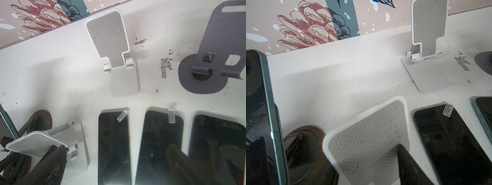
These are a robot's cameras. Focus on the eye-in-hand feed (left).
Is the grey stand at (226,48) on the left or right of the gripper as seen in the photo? right
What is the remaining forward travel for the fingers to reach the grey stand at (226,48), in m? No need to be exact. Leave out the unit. 0.09
